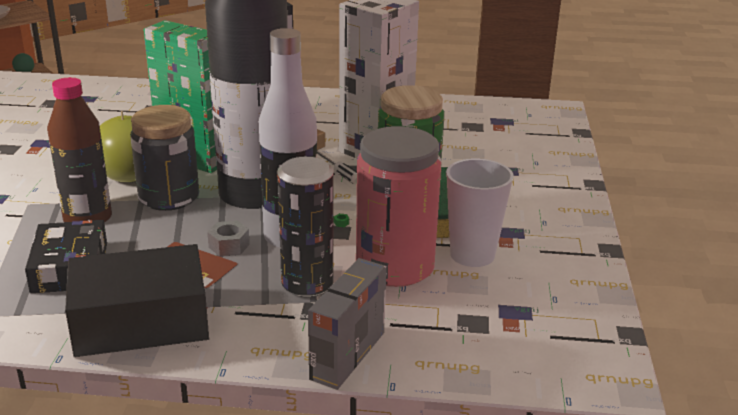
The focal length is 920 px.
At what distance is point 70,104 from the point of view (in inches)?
37.80

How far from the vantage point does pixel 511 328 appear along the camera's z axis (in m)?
0.875

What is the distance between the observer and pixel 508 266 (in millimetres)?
969

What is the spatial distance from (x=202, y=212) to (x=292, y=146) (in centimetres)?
18.1

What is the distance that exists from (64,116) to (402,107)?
0.376 m

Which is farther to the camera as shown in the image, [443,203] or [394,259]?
[443,203]

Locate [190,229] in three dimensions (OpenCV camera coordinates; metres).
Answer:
(-0.200, 0.025, 1.021)

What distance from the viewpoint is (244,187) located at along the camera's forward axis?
1050mm

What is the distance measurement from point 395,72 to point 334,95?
0.828 feet

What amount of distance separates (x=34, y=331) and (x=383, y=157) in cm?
36.7

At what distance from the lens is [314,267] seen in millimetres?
891

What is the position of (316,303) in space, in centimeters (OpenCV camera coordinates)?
(-4.4, 8.1, 77.3)

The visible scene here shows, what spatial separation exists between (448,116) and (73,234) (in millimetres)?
571

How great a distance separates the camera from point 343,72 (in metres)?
1.138

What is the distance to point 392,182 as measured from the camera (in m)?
0.866

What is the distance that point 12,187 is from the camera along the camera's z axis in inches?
43.22

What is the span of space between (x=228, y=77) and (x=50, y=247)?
257 millimetres

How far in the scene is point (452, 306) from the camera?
0.904 meters

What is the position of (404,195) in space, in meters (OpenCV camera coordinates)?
(0.034, -0.011, 0.873)
